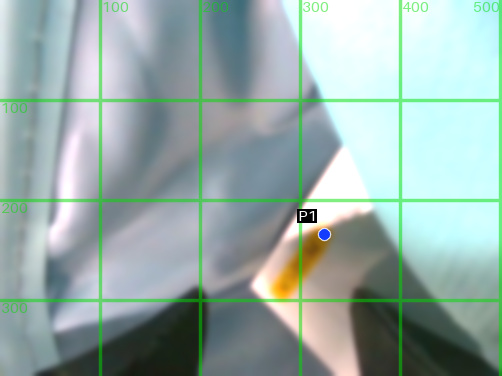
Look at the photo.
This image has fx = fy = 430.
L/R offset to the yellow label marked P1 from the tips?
right by 1.6 centimeters
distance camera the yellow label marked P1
15.5 centimeters
